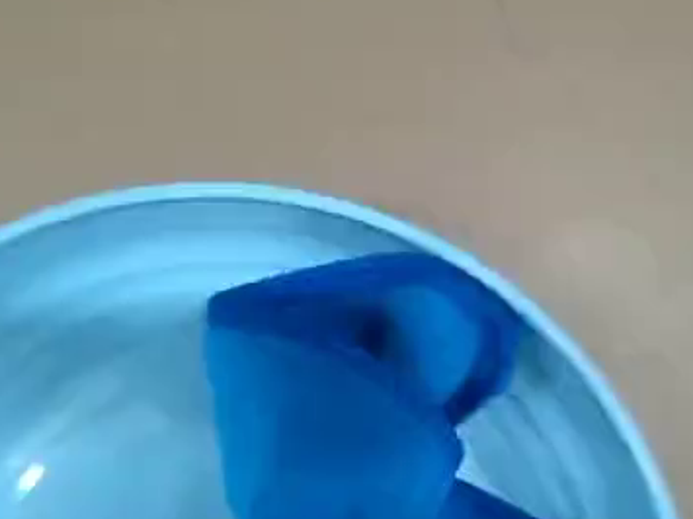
Q: i need the depth for the darker blue cloth at (336, 447)
Tell me briefly.
A: It's roughly 4.9 inches from the lens.
Q: i need the depth for point (342, 166)
Tell me briefly.
A: It's roughly 7.1 inches from the lens.
Q: i need the depth for point (88, 365)
Tell me briefly.
A: It's roughly 6.7 inches from the lens.
Q: i need the depth for point (582, 10)
Tell me briefly.
A: It's roughly 7.2 inches from the lens.
Q: i need the depth for point (293, 155)
Tell me briefly.
A: It's roughly 7.1 inches from the lens.
Q: i need the depth for point (366, 184)
Tell me briefly.
A: It's roughly 7.1 inches from the lens.
